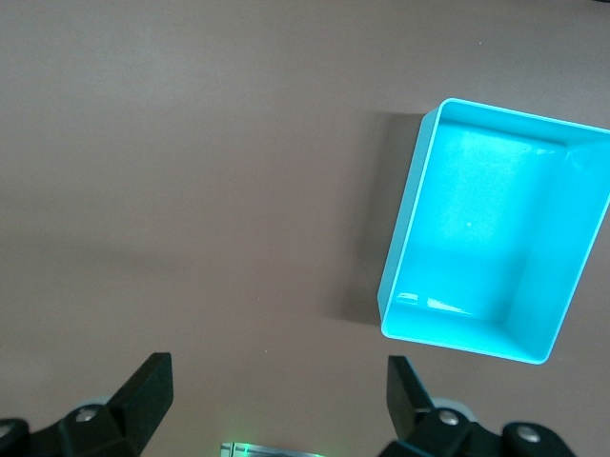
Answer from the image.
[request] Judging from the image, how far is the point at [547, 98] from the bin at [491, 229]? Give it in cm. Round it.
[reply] 20cm
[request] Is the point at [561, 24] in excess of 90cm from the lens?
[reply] nope
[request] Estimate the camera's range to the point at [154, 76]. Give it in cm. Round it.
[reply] 53cm
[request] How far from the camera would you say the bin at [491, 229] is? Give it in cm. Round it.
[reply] 57cm
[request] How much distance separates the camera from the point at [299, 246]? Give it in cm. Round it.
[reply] 59cm
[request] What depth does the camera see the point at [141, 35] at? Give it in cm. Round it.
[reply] 52cm
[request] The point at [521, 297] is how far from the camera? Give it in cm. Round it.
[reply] 58cm
